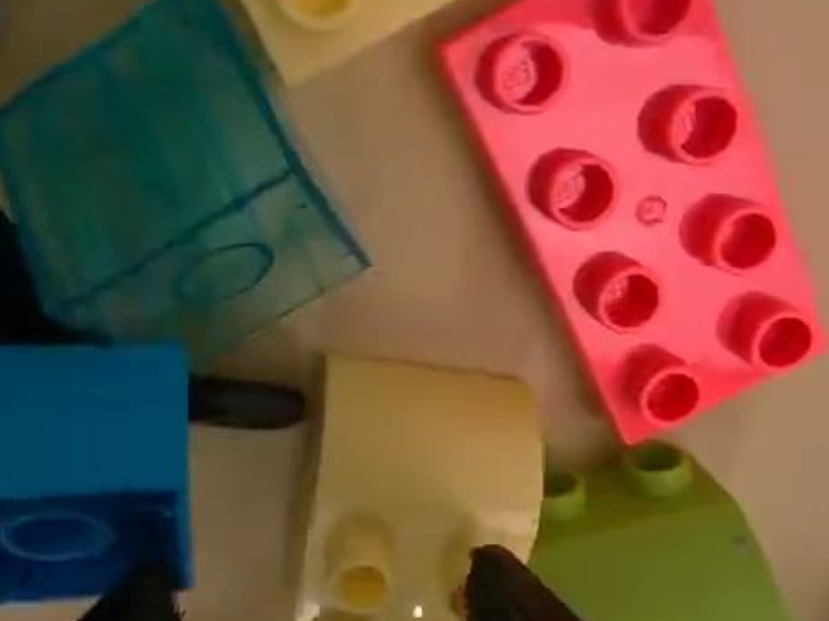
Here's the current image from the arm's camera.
Operator: What left/right and up/down correction puts the pale yellow block at pixel x=431, y=455 dead ahead of the jaws?
Robot: About 0.6 inches to the right and 0.6 inches up.
Operator: fingertips—the red eight-stud plate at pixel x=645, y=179 distance?
Robot: 2.7 inches, roughly.
Operator: Are my fingertips within 3.8 inches of the green curved block at pixel x=689, y=590? Answer yes or no.
Robot: Yes
Operator: please estimate depth for the pale yellow block at pixel x=431, y=455
Robot: About 3.8 inches.
Operator: How far across, left or right, is the blue block at pixel x=35, y=466 from the jaws?
Robot: 1.3 inches to the left or so.
